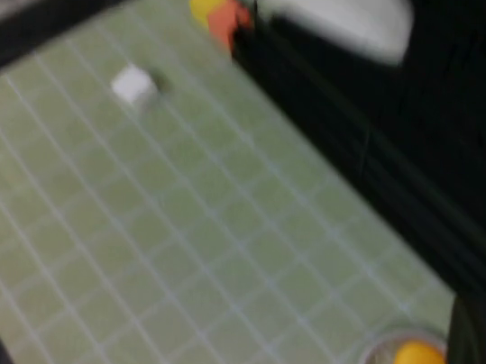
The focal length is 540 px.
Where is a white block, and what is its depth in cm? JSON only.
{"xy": [133, 86], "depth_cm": 56.5}
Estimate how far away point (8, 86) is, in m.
0.599
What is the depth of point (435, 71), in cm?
57.6
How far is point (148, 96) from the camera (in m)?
0.575
